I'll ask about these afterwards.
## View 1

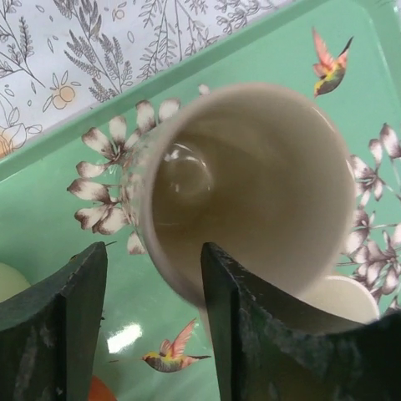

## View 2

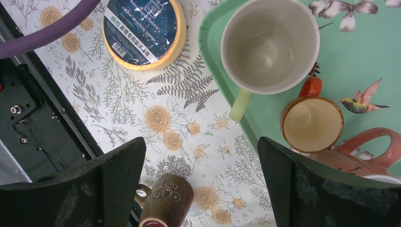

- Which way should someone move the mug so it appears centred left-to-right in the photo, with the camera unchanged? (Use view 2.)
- Left
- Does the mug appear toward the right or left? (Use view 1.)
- Right
